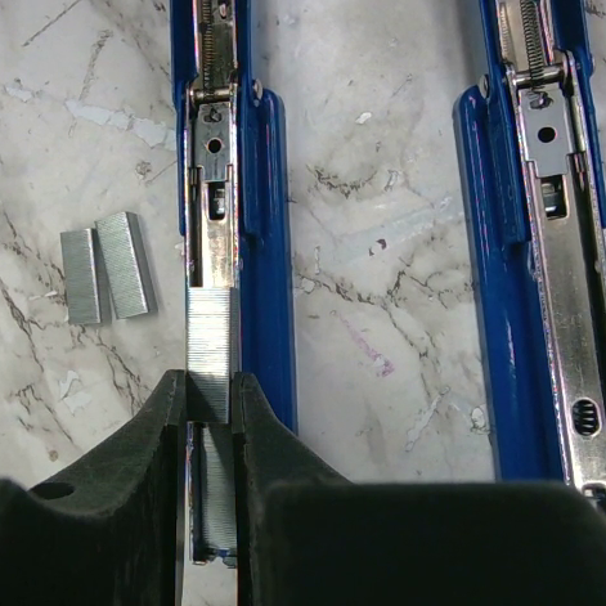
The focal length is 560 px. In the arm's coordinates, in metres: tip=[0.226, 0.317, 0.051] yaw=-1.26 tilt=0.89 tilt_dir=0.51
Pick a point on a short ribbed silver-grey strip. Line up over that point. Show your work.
Short ribbed silver-grey strip: at (117, 228)
Spot straight below the gripper: (248, 367)
Offset right in the picture ≈ -0.043 m
Offset up in the picture ≈ 0.047 m
Picture right, in the arm's axes = (cos(yaw), sin(yaw)) = (cos(-1.26), sin(-1.26)) = (0.306, -0.952)
Picture up, in the arm's axes = (-sin(yaw), cos(yaw)) = (0.952, 0.306)
Move = offset right * picture right + offset up * picture up = -0.043 * (0.306, -0.952) + 0.047 * (0.952, 0.306) = (0.032, 0.055) m
Goal = tip + move = (0.226, 0.317) + (0.032, 0.055) = (0.258, 0.372) m
Distance to move = sqrt(0.032^2 + 0.055^2) = 0.064 m
Lined up before moving (within 0.02 m)? 0.064 >= 0.02, so no
